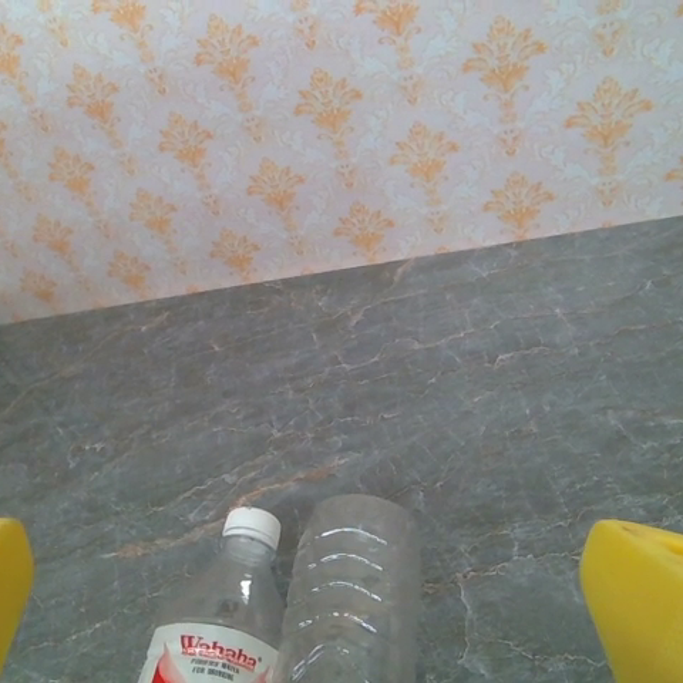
Would the white-capped bottle @ (218, 632) be right of centre in a horizontally flipped copy of this image?
A) yes
B) no
A
If this photo were flipped top to bottom, which half would the red-and-white label @ (187, 653) appear in, left or right?
A) right
B) left
B
If this photo were cropped to just its left half, would most of the red-and-white label @ (187, 653) survive the crop?
A) yes
B) no
A
